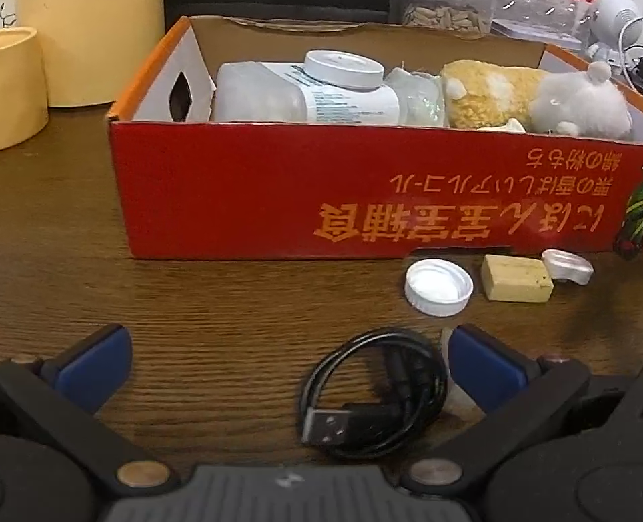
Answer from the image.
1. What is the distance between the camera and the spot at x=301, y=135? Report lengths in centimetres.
18.9
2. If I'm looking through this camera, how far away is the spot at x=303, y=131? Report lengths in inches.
7.4
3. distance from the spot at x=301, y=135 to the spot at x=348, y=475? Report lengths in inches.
5.9
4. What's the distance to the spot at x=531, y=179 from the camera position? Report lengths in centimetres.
21.6
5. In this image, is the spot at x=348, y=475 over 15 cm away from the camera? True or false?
False.
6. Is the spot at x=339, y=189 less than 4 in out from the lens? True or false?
False.
